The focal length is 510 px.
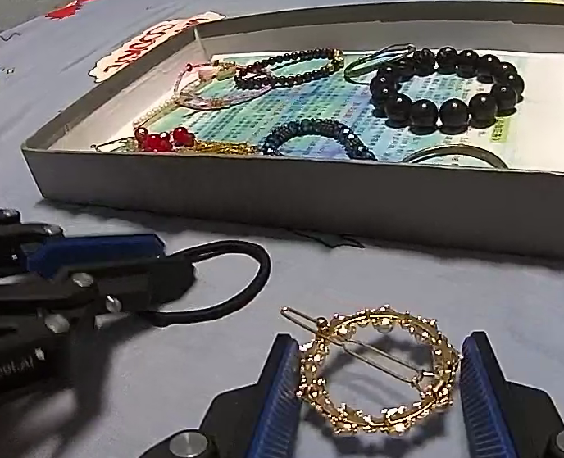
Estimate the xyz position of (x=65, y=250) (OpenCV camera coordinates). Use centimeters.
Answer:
(-8.3, 0.8, 18.0)

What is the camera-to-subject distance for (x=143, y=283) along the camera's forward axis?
17.2 cm

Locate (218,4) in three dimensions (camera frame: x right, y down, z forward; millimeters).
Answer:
(-82, -259, 547)

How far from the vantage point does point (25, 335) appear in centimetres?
11.8

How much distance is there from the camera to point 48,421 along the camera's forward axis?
0.15 m

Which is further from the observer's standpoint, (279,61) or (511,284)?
(279,61)

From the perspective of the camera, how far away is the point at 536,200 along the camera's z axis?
13.9 cm

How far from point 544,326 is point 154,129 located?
0.855 ft

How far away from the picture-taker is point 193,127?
30.0 cm

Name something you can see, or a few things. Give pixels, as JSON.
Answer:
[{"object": "gold ring clip", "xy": [379, 382]}]

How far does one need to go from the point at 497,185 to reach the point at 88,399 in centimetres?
14.9

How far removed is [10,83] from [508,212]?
1.830 ft

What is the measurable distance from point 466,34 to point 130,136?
8.93 inches

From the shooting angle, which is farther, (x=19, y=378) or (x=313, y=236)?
(x=313, y=236)

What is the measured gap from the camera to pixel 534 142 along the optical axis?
203mm

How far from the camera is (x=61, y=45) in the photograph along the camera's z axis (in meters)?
0.57

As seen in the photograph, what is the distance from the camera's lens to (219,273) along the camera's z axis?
0.611ft

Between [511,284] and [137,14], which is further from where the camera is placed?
[137,14]
